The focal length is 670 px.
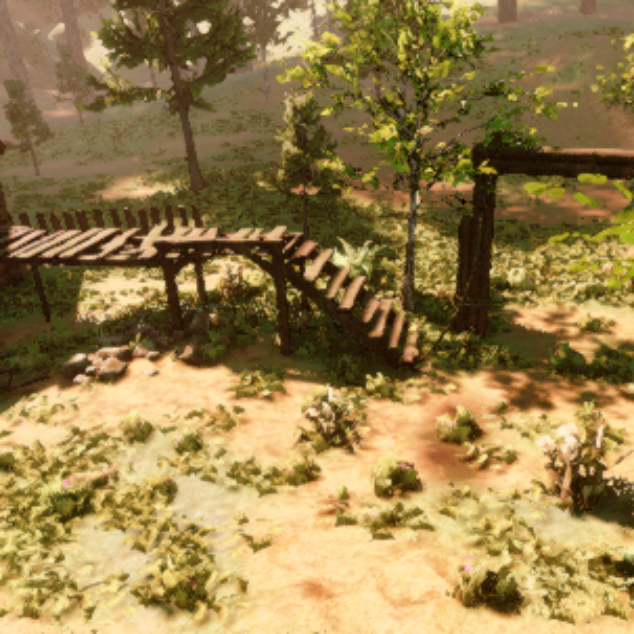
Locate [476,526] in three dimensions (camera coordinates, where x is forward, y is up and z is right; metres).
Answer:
(7.70, -2.54, 1.93)

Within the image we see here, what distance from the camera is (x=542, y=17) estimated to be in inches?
1629

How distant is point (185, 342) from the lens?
12.2 metres

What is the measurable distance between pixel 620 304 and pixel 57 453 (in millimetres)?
11151

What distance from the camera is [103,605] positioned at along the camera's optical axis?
6846 millimetres

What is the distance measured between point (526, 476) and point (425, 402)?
2.49m

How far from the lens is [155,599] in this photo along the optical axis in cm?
687

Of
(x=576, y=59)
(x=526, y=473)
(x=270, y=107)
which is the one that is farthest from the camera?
(x=270, y=107)

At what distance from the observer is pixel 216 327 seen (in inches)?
517

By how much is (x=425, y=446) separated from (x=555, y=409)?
2453 mm

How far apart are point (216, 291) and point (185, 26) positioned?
393 inches

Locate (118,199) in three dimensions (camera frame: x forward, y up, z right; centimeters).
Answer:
(2334, 360, -647)

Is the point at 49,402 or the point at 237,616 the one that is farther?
the point at 49,402

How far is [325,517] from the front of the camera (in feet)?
26.7

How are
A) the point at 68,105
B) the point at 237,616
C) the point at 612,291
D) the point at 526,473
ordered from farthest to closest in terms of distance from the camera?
1. the point at 68,105
2. the point at 612,291
3. the point at 526,473
4. the point at 237,616

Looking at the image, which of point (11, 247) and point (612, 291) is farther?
point (612, 291)

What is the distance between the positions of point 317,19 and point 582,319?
44.0 meters

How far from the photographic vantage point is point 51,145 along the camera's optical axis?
3668 centimetres

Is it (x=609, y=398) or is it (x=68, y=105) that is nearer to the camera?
(x=609, y=398)

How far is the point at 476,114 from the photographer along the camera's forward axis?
3198 cm

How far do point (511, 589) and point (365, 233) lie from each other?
13.7m

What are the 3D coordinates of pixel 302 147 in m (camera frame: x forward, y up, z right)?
(17.69, 4.03, -0.32)

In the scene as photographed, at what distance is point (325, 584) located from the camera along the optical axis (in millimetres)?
6975
